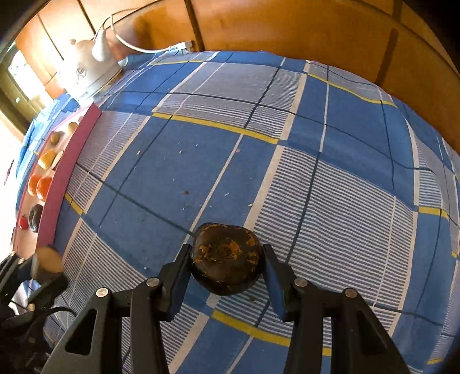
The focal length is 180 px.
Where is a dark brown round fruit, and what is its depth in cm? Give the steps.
Location: (226, 252)
Opposite edges: (192, 259), (261, 259)
Span in pixels = 261 − 192 = 69 px
Actual span ≈ 4.3 cm
Depth = focal length × actual span / span in pixels = 180 × 4.3 / 69 = 11.2 cm
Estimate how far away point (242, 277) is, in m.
0.098
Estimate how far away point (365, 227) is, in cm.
11.7
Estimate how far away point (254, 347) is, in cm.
9.5
